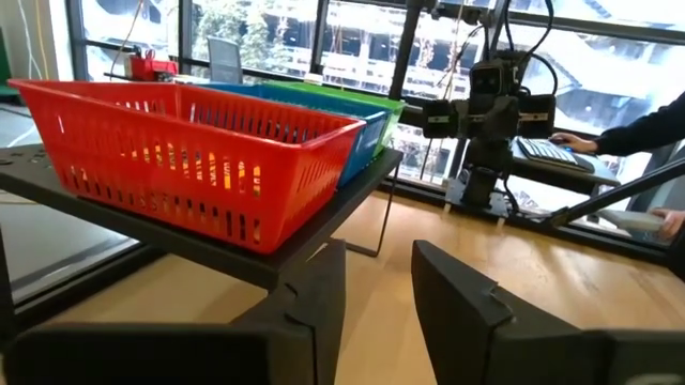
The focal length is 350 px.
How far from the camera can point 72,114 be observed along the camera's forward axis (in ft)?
0.52

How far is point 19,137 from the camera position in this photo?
287.4cm

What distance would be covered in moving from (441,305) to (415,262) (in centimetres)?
2.1

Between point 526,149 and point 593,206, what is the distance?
531mm

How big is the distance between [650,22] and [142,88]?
3621 mm

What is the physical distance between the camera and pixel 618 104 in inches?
110.81

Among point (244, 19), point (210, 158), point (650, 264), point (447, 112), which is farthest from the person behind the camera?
point (244, 19)

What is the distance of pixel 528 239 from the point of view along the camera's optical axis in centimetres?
64.6

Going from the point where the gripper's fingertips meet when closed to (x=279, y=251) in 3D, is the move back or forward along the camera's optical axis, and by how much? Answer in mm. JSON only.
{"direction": "forward", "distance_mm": 56}

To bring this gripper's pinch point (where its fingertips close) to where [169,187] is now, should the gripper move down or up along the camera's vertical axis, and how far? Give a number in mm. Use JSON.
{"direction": "up", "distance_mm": 23}

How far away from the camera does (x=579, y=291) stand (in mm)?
492

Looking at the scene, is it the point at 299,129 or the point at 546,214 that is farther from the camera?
the point at 546,214

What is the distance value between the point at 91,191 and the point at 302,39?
3.41m

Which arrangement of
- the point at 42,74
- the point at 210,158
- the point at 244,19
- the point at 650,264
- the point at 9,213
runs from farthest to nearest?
the point at 42,74 > the point at 244,19 > the point at 650,264 > the point at 9,213 > the point at 210,158

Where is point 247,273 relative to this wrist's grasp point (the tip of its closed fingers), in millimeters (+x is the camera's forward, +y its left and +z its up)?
(47, 54, -16)

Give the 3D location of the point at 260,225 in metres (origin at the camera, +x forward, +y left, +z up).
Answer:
(0.152, 0.037, -0.013)

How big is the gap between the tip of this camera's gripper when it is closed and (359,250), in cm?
38.3

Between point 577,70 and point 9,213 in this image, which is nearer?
point 9,213

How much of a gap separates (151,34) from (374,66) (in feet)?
8.07

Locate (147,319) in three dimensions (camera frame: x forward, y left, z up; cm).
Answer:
(30.7, 17.8, -11.0)

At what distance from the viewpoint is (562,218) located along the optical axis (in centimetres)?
67.2

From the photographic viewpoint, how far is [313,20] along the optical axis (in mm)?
3170

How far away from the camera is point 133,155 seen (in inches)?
6.18

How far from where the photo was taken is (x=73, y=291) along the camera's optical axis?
12.38 inches

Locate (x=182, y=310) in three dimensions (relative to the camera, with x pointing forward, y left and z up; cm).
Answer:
(32.6, 15.4, -10.9)

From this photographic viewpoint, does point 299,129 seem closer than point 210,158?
No
